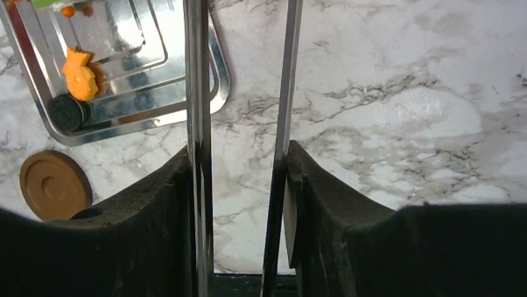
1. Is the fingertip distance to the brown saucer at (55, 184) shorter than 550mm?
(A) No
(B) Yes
B
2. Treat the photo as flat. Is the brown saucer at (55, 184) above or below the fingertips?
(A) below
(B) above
A
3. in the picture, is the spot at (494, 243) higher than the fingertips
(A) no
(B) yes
A
